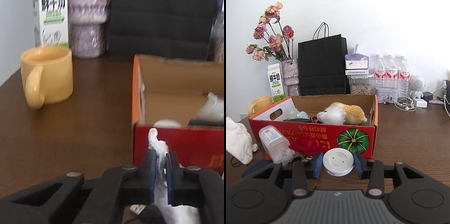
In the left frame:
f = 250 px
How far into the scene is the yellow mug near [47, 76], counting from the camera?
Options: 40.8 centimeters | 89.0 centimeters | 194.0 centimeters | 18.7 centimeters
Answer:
40.8 centimeters
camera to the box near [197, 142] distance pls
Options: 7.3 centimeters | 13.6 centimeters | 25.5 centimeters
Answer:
25.5 centimeters
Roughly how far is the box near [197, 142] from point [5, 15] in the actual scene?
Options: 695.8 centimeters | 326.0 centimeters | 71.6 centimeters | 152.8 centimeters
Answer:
71.6 centimeters
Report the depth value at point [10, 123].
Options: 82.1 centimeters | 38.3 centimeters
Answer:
38.3 centimeters
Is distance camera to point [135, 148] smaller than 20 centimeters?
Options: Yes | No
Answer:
No
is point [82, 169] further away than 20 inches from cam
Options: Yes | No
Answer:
No
